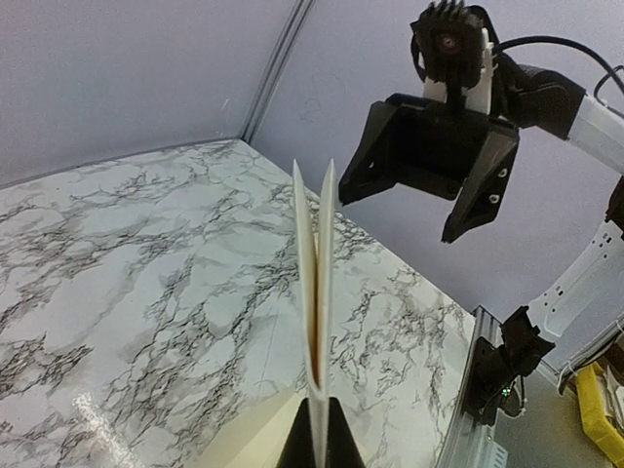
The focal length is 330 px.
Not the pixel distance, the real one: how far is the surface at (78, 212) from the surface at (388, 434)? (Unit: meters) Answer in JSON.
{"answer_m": 0.516}
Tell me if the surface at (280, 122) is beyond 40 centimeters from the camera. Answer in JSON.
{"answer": true}
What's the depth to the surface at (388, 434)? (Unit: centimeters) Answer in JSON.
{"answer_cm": 34.8}
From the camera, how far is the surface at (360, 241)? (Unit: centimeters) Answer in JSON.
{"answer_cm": 66.2}
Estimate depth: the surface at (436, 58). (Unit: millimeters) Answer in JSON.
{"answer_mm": 169}
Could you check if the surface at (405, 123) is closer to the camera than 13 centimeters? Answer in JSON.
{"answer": false}
